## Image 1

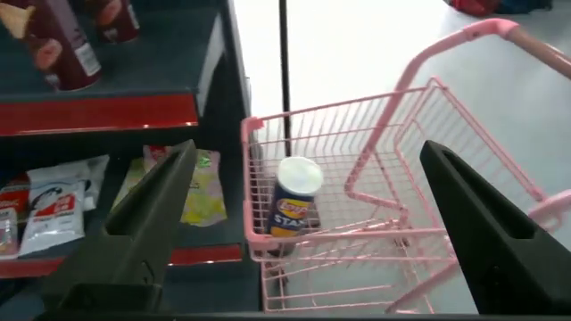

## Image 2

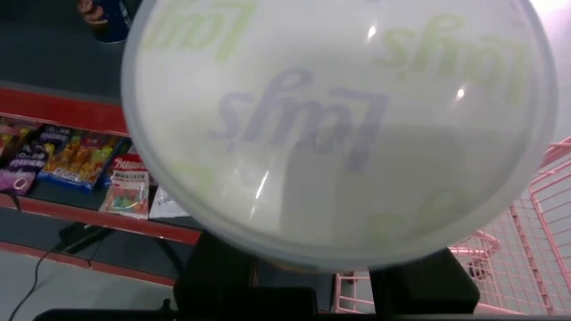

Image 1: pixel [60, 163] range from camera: 85 cm
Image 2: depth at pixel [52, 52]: 44 cm
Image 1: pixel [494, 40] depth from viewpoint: 257 cm
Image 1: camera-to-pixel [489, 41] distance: 256 cm
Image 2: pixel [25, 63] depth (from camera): 43 cm
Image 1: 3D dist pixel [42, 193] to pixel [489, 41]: 323 cm
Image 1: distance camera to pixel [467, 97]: 206 cm
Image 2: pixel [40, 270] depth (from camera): 114 cm
